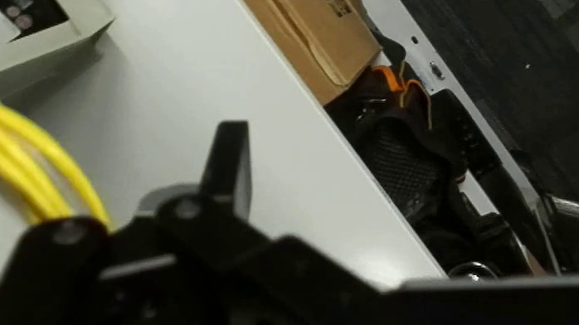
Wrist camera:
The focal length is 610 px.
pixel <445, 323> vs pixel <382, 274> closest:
Pixel <445, 323>.
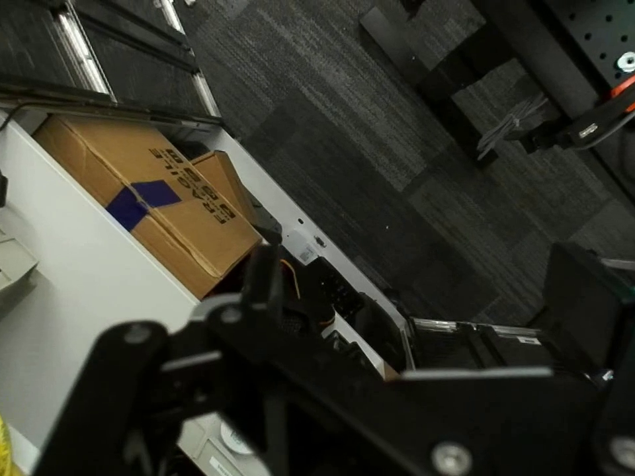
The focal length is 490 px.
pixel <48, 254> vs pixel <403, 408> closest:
Pixel <403, 408>.
